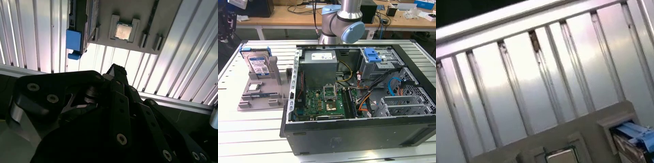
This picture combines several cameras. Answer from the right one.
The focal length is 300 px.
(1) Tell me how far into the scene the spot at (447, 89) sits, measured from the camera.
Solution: 378mm.
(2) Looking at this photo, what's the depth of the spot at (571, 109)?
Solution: 365mm.
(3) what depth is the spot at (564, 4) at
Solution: 379mm.
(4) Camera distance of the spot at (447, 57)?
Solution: 378mm.
